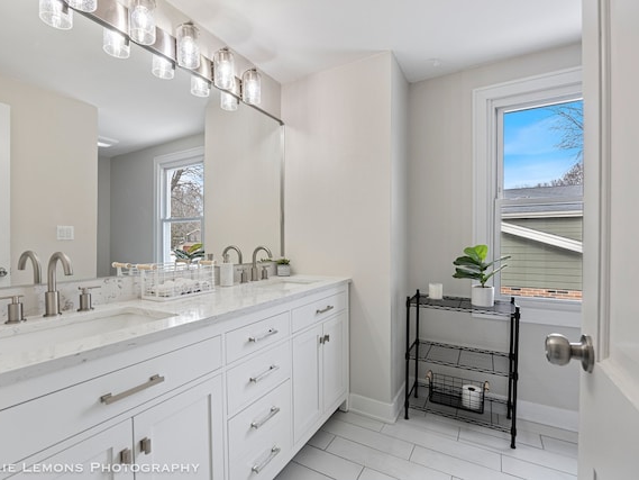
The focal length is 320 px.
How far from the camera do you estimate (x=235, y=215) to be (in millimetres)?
2235

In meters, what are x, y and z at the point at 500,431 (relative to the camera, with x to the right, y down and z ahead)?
(1.13, 1.20, 2.06)

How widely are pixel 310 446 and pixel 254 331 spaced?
97 cm

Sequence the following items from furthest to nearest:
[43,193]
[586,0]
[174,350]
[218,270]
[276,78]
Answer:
[276,78]
[218,270]
[43,193]
[174,350]
[586,0]

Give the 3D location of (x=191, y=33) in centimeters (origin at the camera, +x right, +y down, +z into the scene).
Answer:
(-68, -109, 166)

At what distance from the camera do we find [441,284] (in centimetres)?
234

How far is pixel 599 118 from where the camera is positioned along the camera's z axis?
1.94 ft

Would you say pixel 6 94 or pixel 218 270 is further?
pixel 218 270

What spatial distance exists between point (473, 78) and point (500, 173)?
0.73 metres

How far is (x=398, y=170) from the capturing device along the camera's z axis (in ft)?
7.55

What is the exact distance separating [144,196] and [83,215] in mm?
326

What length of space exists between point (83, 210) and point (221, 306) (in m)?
0.73

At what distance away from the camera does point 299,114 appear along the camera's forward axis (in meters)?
2.49

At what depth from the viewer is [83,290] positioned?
4.14ft

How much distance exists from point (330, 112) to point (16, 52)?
1725mm

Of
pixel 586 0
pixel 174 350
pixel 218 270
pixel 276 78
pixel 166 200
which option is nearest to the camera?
pixel 586 0

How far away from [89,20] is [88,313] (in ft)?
4.04

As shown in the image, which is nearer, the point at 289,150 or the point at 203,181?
the point at 203,181

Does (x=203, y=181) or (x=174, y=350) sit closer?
(x=174, y=350)

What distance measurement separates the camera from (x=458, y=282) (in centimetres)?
246

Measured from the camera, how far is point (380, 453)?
5.97 ft

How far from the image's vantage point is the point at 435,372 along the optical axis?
8.34 ft

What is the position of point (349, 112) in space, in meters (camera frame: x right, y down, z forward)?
(0.21, -0.90, 2.29)
